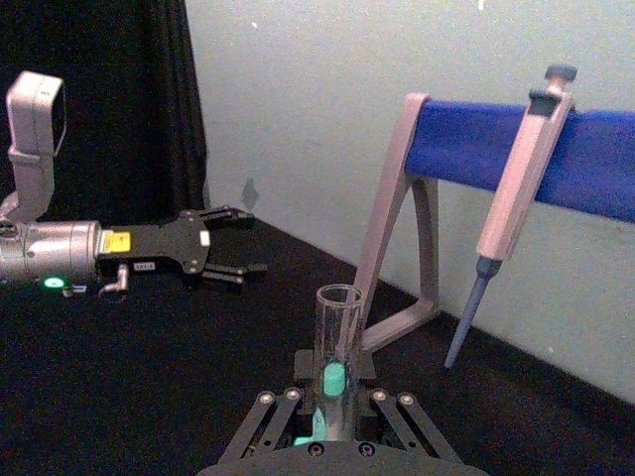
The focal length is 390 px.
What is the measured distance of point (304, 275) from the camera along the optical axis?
0.611m

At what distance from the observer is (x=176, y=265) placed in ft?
1.179

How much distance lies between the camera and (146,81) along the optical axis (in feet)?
2.989

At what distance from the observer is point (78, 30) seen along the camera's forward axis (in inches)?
31.57

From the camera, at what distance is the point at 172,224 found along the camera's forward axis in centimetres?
38.6

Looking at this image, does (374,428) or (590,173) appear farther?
(590,173)

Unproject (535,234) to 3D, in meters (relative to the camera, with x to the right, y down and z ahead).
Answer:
(0.234, -0.004, 0.413)

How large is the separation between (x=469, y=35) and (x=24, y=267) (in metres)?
0.484

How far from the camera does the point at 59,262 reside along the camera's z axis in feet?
1.070

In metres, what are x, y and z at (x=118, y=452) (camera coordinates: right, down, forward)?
(-0.155, 0.169, 0.305)

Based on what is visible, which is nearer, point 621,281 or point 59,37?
point 621,281

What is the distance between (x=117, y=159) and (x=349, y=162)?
614 millimetres

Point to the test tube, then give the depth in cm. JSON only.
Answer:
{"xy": [337, 328], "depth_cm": 13.5}

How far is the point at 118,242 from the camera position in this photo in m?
0.355

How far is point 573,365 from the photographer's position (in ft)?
1.353

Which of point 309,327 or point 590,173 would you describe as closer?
point 590,173

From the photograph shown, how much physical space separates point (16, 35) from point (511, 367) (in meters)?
0.999

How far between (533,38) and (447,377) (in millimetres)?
346
